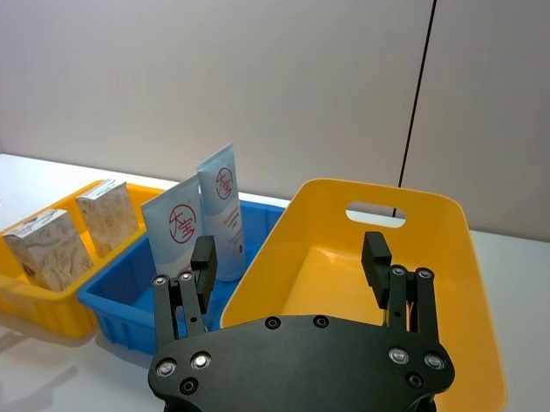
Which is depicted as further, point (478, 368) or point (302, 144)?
point (302, 144)

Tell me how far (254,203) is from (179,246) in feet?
0.67

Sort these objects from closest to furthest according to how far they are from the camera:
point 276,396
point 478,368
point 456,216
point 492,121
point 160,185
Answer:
1. point 276,396
2. point 478,368
3. point 456,216
4. point 492,121
5. point 160,185

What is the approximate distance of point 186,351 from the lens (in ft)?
0.37

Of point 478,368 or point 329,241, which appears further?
point 329,241

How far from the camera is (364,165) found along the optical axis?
1.899 feet

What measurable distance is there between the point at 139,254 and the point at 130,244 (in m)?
0.02

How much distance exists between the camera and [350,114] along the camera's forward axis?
1.754ft

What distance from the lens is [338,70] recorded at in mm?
501

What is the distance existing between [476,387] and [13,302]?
18.46 inches

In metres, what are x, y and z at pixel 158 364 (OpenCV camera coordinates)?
(-0.038, 0.052, 0.111)

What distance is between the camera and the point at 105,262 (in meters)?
0.39

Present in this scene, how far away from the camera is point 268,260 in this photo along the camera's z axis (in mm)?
353

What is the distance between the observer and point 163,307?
14.7cm

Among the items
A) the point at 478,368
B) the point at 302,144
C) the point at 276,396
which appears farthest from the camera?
the point at 302,144

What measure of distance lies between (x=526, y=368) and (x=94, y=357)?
1.508 feet

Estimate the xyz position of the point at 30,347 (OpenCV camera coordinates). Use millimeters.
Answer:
(-273, 158, 379)

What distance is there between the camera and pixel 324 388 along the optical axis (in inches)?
3.95

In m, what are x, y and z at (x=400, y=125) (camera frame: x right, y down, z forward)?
(0.191, -0.122, 0.519)

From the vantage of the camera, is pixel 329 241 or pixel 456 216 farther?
pixel 329 241

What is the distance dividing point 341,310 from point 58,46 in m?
0.69

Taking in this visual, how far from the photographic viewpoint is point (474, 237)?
1.795 feet

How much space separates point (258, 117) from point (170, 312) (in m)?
0.49
